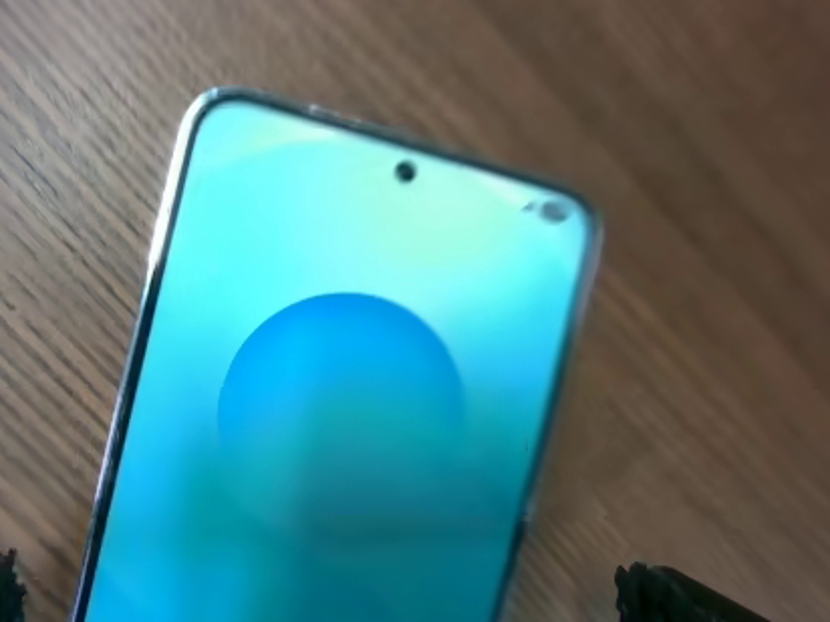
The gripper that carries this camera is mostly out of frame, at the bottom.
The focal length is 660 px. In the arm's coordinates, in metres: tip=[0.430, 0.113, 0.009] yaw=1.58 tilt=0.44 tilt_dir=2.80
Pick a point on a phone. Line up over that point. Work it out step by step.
Phone: at (371, 268)
Where the gripper would land: (314, 557)
Gap right in the image ≈ 0.008 m
Gap up in the image ≈ 0.049 m
Image right, in the arm's axes = (cos(yaw), sin(yaw)) = (cos(1.58), sin(1.58)) = (-0.009, 1.000)
Image up, in the arm's axes = (-sin(yaw), cos(yaw)) = (-1.000, -0.009)
Move = gap right × image right + gap up × image up = 0.008 × (-0.009, 1.000) + 0.049 × (-1.000, -0.009) = (-0.049, 0.008) m
Target = tip + move = (0.430, 0.113) + (-0.049, 0.008) = (0.381, 0.121) m
Length of the move = √((-0.049)² + 0.008²) = 0.050 m
Lined up before the move (within 0.02 m)? 0.050 ≥ 0.02, so no
